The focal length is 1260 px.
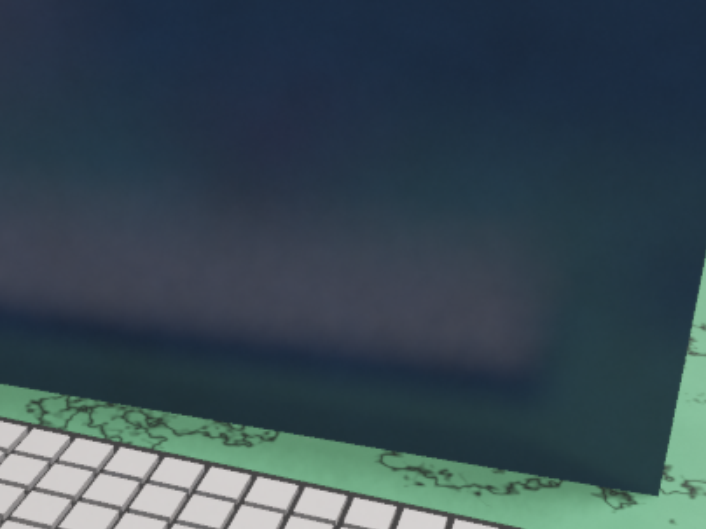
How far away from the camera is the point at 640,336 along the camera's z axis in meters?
0.49

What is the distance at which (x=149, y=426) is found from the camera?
538mm

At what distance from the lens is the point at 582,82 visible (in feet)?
1.49

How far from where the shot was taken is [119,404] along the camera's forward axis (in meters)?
0.55

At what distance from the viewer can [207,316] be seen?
1.721 ft

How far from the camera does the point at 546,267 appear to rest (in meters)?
0.48

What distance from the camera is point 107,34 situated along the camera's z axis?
48.1 centimetres

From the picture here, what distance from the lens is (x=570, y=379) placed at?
0.50 meters

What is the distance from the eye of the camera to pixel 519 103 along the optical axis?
461 millimetres
